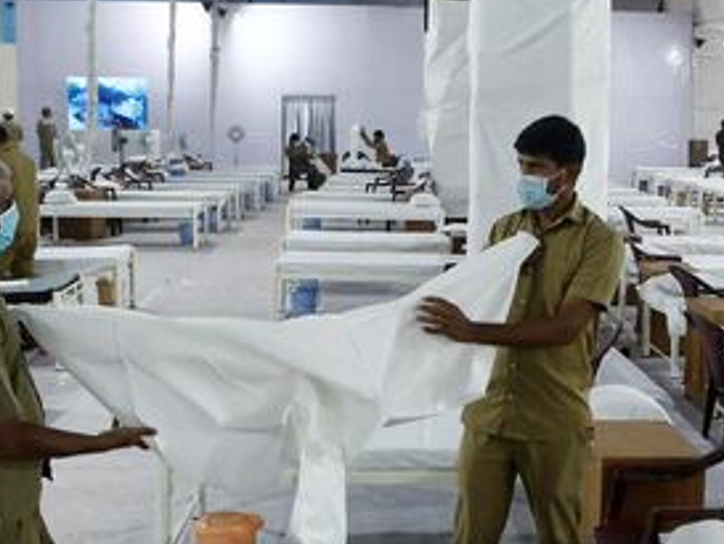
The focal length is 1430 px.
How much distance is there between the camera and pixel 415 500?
6573 millimetres

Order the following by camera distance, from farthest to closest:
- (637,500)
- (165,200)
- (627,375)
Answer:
(165,200)
(627,375)
(637,500)

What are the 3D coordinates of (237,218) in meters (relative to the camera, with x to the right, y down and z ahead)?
(-1.78, -0.75, 21.37)

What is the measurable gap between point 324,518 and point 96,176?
674 inches

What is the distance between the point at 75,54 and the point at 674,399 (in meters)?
22.1

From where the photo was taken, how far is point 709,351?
732cm

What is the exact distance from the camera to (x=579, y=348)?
4.06 metres

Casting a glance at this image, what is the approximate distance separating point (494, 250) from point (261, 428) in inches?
33.9

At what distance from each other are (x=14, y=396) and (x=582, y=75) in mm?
3763

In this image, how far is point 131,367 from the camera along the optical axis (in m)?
3.68

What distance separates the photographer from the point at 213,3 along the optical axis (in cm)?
2689

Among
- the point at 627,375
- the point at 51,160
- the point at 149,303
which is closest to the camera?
the point at 627,375

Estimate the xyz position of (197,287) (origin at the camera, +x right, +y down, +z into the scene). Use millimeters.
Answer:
(-1554, 167, 14035)

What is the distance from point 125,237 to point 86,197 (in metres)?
1.87

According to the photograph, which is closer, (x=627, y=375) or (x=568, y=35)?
(x=568, y=35)

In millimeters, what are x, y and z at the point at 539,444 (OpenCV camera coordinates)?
(508, 493, 4052)

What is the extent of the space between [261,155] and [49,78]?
433cm

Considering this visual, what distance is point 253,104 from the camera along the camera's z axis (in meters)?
28.7

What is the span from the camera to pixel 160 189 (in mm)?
19208

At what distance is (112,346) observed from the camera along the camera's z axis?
3.67 metres

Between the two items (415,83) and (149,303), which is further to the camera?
(415,83)

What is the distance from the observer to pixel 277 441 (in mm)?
3751

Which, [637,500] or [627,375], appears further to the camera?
[627,375]
